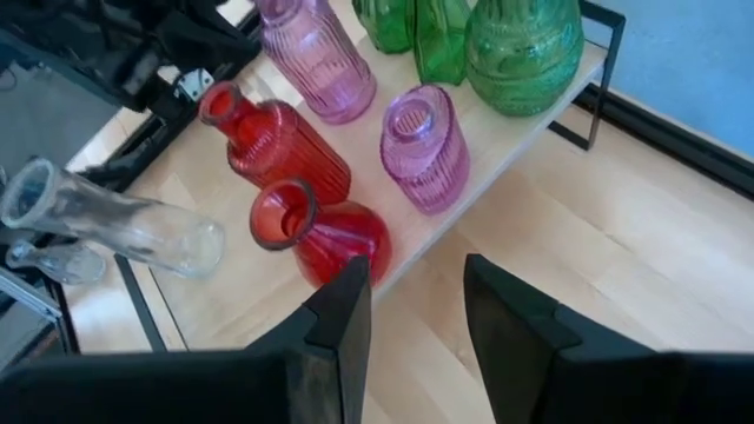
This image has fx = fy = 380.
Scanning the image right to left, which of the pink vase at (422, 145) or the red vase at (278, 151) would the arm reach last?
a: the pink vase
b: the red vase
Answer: b
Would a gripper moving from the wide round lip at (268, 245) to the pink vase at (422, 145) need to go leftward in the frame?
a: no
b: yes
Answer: a
